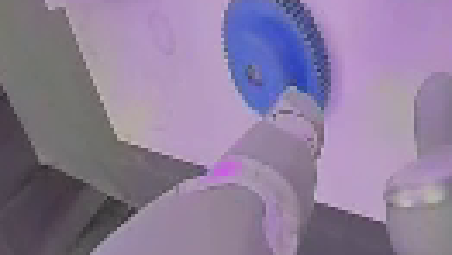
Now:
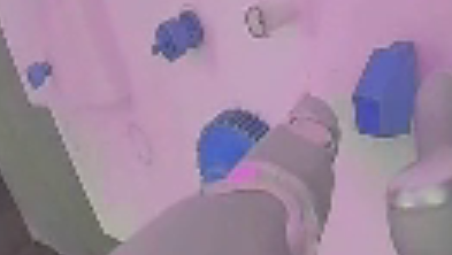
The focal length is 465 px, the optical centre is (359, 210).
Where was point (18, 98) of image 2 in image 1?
[34, 7]
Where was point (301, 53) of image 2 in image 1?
out of view
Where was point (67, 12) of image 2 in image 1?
out of view
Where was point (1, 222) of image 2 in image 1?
[7, 156]
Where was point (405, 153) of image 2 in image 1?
[425, 5]
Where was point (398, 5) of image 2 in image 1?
out of view
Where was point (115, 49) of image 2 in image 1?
out of view
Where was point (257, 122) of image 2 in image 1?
out of view
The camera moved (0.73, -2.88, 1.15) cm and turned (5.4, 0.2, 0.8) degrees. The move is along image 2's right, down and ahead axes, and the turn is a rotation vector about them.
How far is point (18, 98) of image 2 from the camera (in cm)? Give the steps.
In image 1: (34, 7)
Lens distortion: too large to triangulate
Estimated depth ≈ 38.3 cm
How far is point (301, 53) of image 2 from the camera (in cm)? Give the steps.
In image 1: out of view, so can't triangulate
Estimated depth ≈ 15.6 cm
